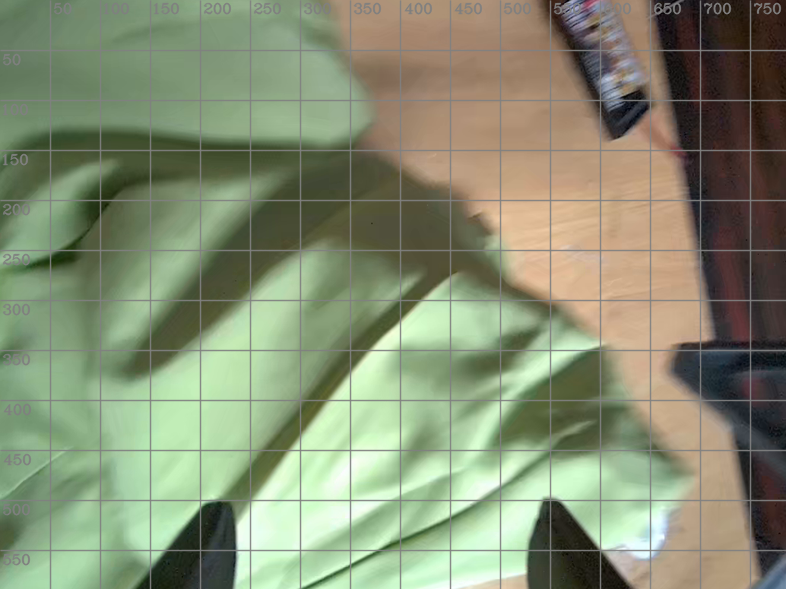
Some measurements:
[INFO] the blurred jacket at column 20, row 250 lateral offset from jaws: Left 0.147m.
